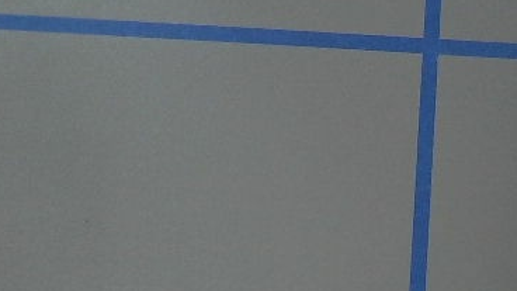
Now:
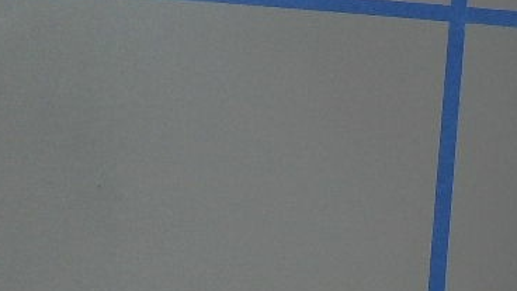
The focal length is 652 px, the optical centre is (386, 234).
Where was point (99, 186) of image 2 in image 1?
[86, 220]
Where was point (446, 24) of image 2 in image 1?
[419, 56]
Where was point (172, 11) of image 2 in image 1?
[155, 50]
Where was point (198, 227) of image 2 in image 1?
[184, 257]
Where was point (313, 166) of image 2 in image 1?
[295, 196]
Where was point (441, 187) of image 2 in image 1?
[419, 213]
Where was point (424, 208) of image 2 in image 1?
[403, 234]
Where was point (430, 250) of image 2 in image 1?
[410, 275]
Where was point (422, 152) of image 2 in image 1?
[399, 180]
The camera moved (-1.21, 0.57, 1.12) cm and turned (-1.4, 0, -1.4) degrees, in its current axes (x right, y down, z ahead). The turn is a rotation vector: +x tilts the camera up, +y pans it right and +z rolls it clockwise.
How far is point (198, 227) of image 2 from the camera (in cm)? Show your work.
Match in image 1: (184, 257)
Lens distortion: small
Without the rotation = (184, 257) rotated by (1.4, 0, 1.4) degrees = (184, 236)
Disparity in x = 184 - 198 = -14 px
Pixels from centre = 184 - 386 = -202 px
Depth = (focal length * move right - pixels from centre * move ahead) / disparity = (652 * (-1.21) - (-202) * 1.12) / (-14) = (-788.92 - (-226.24)) / (-14) = -562.68 / (-14) = 40.2 cm
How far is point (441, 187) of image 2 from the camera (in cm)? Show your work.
Match in image 1: (419, 213)
Lens distortion: small
Without the rotation = (419, 213) rotated by (1.4, 0, 1.4) degrees = (420, 198)
Disparity in x = 420 - 441 = -21 px
Pixels from centre = 420 - 386 = 34 px
Depth = (focal length * move right - pixels from centre * move ahead) / disparity = (652 * (-1.21) - 34 * 1.12) / (-21) = (-788.92 - 38.08) / (-21) = -827 / (-21) = 39.4 cm
